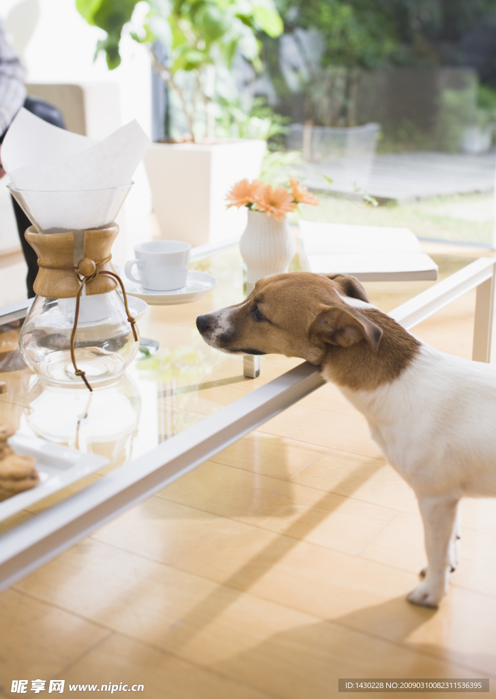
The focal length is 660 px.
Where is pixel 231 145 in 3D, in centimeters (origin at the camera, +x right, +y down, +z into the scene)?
(-8, -97, 313)

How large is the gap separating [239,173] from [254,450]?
2107mm

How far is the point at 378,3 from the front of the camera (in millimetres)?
3295

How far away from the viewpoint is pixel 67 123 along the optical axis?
105 inches

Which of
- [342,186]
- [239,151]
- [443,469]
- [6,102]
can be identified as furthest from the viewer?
[342,186]

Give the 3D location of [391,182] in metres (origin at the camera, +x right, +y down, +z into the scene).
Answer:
(0.81, -0.94, 3.68)

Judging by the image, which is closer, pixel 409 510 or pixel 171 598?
pixel 171 598

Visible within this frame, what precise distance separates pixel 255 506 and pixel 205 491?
11cm

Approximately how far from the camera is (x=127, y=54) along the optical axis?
381cm

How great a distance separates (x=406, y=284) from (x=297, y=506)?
51 centimetres

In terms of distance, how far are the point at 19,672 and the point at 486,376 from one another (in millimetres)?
752

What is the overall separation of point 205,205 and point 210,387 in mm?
2195

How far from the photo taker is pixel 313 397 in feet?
5.52

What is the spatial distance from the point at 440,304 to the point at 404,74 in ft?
8.15

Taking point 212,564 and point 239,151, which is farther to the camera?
point 239,151

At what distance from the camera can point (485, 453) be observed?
862mm

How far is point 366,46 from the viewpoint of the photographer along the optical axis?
341 centimetres

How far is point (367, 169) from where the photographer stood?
371 cm

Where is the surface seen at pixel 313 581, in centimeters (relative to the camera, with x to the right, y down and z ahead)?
(11, 38, 106)

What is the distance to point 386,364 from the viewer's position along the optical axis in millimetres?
892

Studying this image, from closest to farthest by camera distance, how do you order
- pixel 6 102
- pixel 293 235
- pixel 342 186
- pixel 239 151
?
pixel 293 235
pixel 6 102
pixel 239 151
pixel 342 186

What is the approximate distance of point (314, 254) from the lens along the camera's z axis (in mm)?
1534
